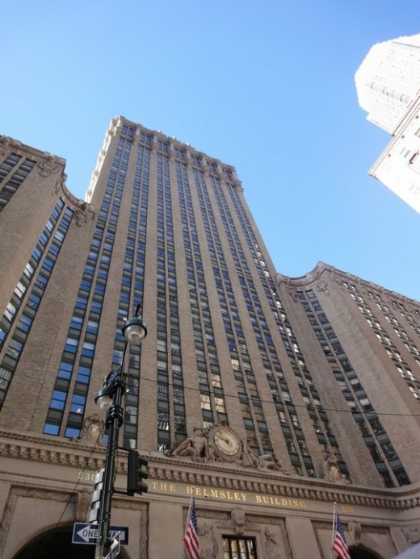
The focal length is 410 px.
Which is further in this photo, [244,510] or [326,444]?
[326,444]

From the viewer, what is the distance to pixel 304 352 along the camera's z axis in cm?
5288

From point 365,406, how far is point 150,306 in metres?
27.5

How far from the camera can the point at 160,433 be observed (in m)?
32.0

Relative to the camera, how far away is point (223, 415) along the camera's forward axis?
36344mm

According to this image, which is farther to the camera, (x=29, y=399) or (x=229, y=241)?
(x=229, y=241)

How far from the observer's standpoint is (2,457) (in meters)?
24.2

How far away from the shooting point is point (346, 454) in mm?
39938

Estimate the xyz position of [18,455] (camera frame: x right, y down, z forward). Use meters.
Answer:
(-11.58, 10.68, 24.58)

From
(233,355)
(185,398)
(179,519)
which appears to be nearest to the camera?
(179,519)

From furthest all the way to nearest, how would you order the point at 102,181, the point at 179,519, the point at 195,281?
the point at 102,181 > the point at 195,281 > the point at 179,519

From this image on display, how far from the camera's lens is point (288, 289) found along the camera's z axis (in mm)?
66000

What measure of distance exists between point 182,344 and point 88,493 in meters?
19.0

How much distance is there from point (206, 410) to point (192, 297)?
57.2 feet

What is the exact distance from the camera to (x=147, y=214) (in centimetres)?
6347

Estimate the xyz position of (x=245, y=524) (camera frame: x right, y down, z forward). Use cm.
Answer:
(241, 1682, 2777)

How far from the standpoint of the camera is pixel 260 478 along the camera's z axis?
3100cm

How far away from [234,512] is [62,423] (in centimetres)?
1351

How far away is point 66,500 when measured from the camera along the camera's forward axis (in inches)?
944

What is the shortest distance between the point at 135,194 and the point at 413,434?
52.5 m

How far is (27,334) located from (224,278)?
30.3m

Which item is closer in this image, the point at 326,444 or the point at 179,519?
the point at 179,519

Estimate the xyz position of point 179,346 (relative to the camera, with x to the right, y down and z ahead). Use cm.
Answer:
(-311, 688, 4162)
